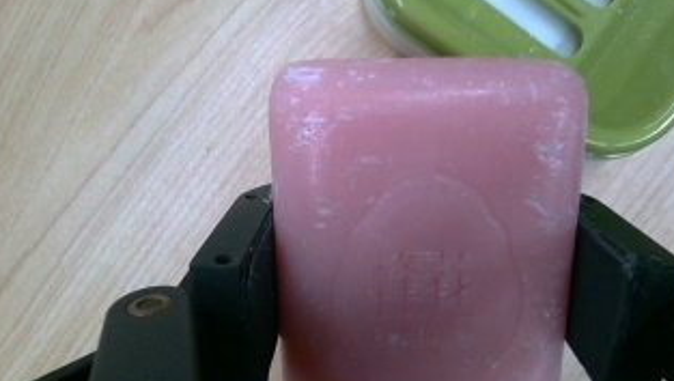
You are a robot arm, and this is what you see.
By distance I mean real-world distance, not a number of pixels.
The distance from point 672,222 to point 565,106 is 120 millimeters.
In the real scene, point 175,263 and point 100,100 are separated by 57 millimeters, point to point.
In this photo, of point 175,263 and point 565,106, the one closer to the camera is point 565,106.
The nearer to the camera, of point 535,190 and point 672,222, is point 535,190.
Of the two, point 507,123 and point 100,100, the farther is point 100,100.
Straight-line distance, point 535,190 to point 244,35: 110 millimeters.
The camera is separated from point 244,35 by 151 millimeters.
